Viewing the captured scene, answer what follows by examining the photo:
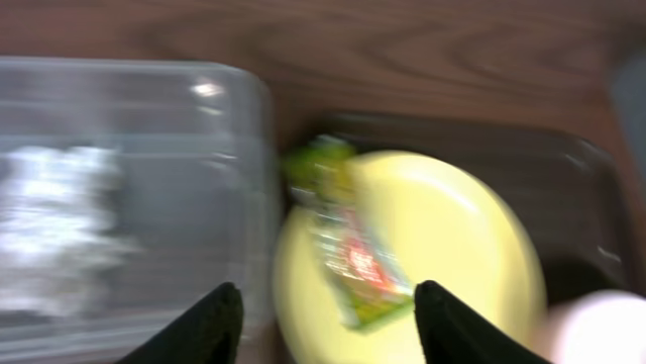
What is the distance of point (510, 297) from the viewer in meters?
0.249

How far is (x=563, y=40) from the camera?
35.9 cm

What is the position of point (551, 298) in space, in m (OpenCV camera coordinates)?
(0.184, 0.094, 0.263)

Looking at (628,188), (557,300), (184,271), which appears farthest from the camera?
(628,188)

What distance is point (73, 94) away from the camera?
25.9 cm

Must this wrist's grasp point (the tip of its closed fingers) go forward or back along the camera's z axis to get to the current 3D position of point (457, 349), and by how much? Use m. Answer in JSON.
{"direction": "back", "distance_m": 0.028}

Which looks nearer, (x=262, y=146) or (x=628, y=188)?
(x=262, y=146)

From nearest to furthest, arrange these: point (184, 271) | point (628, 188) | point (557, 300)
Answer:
point (184, 271) → point (557, 300) → point (628, 188)

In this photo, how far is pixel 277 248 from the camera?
0.239 metres

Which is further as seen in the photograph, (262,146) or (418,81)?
(418,81)

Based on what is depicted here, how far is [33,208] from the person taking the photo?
0.225 meters

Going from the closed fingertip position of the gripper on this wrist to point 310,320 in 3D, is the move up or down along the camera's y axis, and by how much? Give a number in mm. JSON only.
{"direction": "down", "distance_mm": 59}

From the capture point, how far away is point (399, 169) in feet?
0.866

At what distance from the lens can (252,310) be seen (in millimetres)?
227

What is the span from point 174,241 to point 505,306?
0.252 m

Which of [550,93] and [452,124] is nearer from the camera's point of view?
[452,124]

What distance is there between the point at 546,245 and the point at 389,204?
14.3 cm

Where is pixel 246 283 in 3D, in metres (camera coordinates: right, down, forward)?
(-0.055, 0.071, 0.230)

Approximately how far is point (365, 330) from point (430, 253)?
0.255 feet

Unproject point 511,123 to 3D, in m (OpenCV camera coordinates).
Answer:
(0.178, -0.056, 0.311)

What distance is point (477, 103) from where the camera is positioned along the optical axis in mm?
315

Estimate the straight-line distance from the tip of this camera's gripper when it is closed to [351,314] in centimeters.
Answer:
15.1

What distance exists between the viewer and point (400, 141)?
28.7cm

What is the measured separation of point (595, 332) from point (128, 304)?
310mm

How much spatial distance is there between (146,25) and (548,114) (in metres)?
0.391

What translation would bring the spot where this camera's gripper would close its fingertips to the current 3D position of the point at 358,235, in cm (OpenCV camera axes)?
(2.5, 0.4, 14.2)
